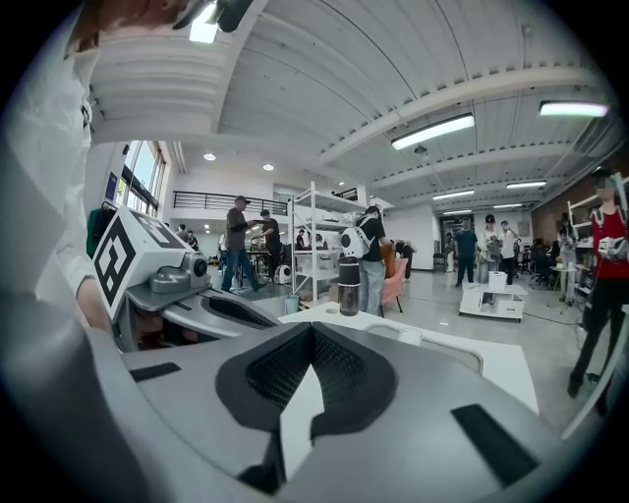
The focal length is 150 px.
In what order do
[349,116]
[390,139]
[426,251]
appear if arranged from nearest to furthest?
[349,116] → [390,139] → [426,251]

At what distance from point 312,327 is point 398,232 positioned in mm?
6034

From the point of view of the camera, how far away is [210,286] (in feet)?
0.50

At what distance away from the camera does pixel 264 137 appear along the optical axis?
7.408 ft

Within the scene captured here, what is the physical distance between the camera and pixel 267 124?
1.97 m

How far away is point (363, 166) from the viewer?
3.47 meters

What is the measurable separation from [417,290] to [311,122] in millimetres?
3685

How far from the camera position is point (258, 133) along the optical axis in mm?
2129

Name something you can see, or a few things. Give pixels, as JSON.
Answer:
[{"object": "dark bottle", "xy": [349, 288]}, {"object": "white table", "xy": [506, 366]}]

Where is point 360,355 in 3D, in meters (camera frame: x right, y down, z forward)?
(0.026, 0.059, 0.070)

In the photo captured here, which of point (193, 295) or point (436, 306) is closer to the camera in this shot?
point (193, 295)

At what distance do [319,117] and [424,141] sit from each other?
2058 mm

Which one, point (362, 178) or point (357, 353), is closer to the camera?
point (357, 353)

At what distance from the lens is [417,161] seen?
2.86 metres

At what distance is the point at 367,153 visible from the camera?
2875 mm

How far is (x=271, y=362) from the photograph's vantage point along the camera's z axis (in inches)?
2.73

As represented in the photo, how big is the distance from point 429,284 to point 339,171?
3.45 meters

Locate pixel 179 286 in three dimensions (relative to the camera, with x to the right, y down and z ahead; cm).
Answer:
(-12.3, 3.4, 10.6)
